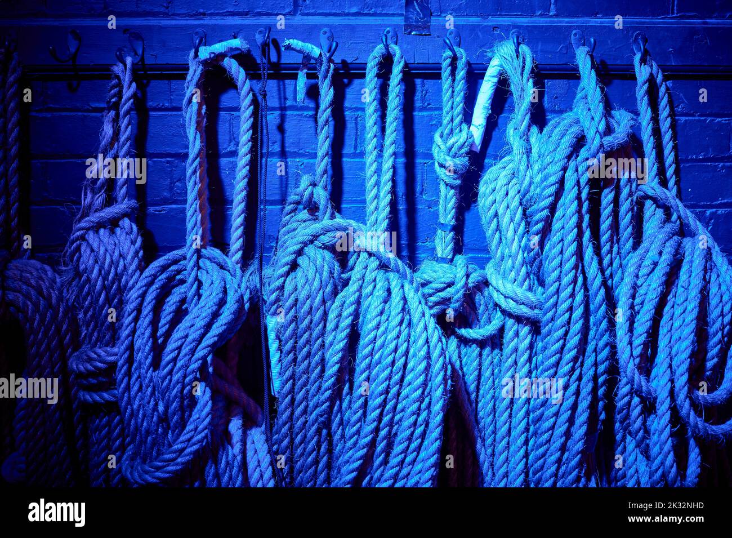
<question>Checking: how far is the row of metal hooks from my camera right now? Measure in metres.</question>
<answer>Estimated at 0.66 m.</answer>
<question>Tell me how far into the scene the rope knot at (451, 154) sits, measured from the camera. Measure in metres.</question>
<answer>0.64 m, roughly.</answer>
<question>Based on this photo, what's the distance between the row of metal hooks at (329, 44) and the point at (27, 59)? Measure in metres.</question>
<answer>About 0.39 m apart.</answer>
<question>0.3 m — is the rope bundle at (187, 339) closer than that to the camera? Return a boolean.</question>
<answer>false</answer>
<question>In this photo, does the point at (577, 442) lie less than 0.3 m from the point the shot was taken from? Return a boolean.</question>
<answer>false</answer>
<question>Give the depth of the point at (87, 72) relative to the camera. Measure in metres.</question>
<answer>Its depth is about 0.67 m.</answer>
